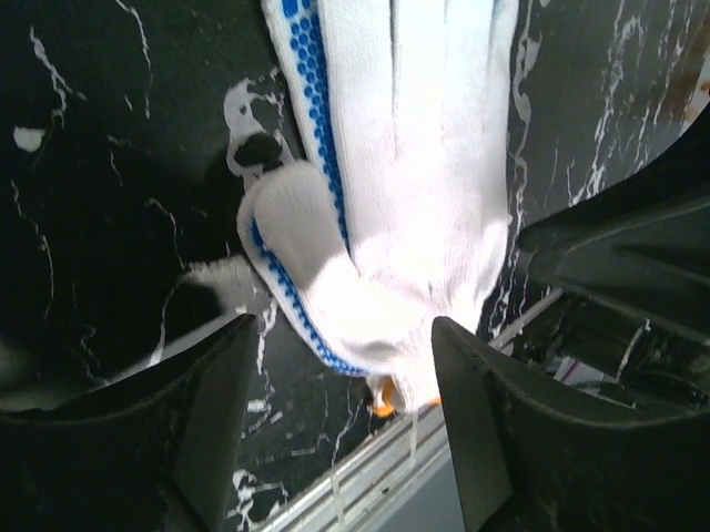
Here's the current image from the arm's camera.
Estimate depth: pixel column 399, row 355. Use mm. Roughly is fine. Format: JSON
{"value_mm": 202}
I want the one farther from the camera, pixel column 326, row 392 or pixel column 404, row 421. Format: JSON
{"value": "pixel column 404, row 421"}
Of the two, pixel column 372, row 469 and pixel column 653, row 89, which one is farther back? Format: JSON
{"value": "pixel column 653, row 89"}
